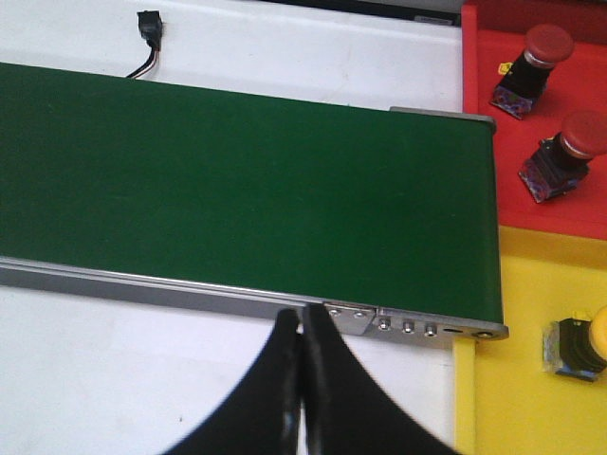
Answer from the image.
(1) Distance of the spot at pixel (558, 129) relative to the spot at pixel (63, 240), in cm? Reply in plain English.
Solution: Best guess: 41.3 cm.
(2) Distance of the spot at pixel (50, 436) relative to the spot at pixel (321, 315), in cm? Reply in plain English.
Solution: Best guess: 29.0 cm.
(3) Distance of the spot at pixel (396, 287) relative to the spot at pixel (297, 225), in cm? Reply in plain English.
Solution: Best guess: 7.4 cm.
(4) How far into the scene is the spot at pixel (50, 436), counting from the camera, in cm? Reply in plain English.
Solution: It's roughly 31.0 cm from the lens.
(5) State how much farther from the camera the spot at pixel (396, 287) is than the spot at pixel (321, 315). (in cm) Reply in plain English.
Solution: Roughly 18.1 cm.
(6) camera to the spot at pixel (265, 388) distance pls
(in cm) Reply in plain English.
Solution: 7.8 cm, roughly.
(7) Work out how far the spot at pixel (558, 129) is from the camera's viewpoint. (in cm) Reply in plain English.
Solution: Approximately 42.5 cm.
(8) what is distance of the spot at pixel (297, 225) to the camera
(in cm) Reply in plain English.
Solution: The camera is 30.5 cm from the spot at pixel (297, 225).
